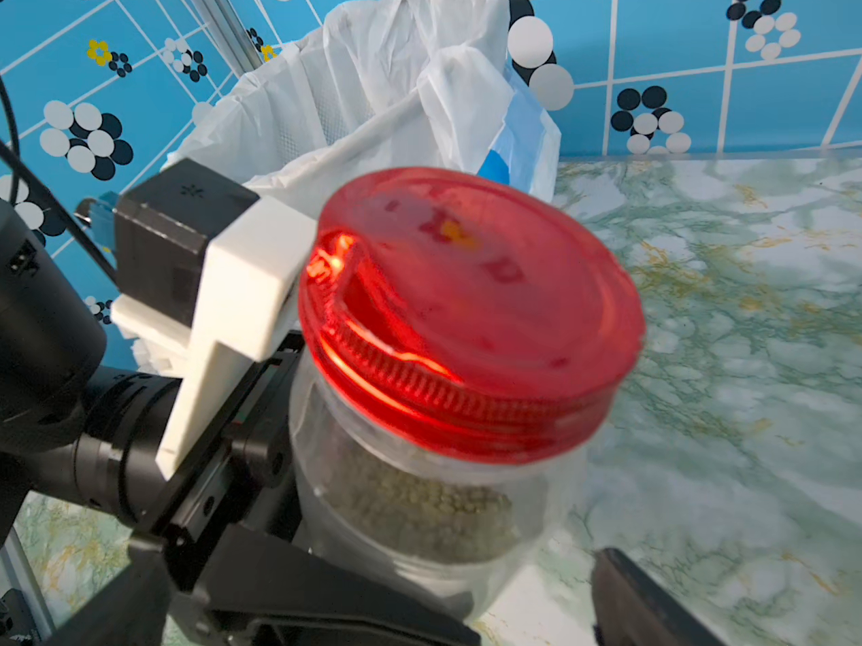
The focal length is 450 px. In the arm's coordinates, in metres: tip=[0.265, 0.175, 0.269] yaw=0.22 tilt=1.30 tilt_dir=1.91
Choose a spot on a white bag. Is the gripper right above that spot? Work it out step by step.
White bag: at (394, 118)
Spot straight below the gripper: (438, 638)
Offset right in the picture ≈ 0.017 m, ignoring height (the point only appears left of the landing spot because of the viewpoint)
Offset up in the picture ≈ 0.181 m
Picture right, in the arm's axes = (cos(yaw), sin(yaw)) = (cos(0.22), sin(0.22)) = (0.976, 0.218)
Picture up, in the arm's axes = (-sin(yaw), cos(yaw)) = (-0.218, 0.976)
Move = offset right · picture right + offset up · picture up = 0.017 · (0.976, 0.218) + 0.181 · (-0.218, 0.976) = (-0.023, 0.180) m
Goal = tip + move = (0.265, 0.175) + (-0.023, 0.180) = (0.242, 0.355) m
Length of the move = √((-0.023)² + 0.180²) = 0.181 m
Lined up (within 0.02 m)? 0.181 ≥ 0.02, so no
